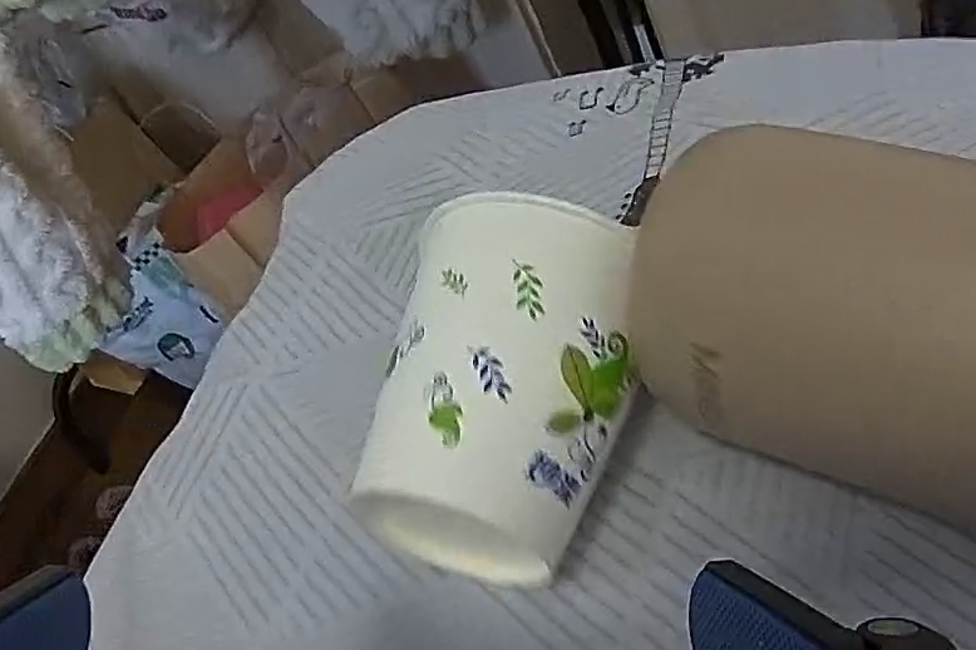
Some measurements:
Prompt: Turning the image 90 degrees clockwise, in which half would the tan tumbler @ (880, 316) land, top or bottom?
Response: bottom

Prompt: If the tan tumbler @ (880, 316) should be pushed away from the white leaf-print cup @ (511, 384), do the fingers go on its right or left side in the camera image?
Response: left

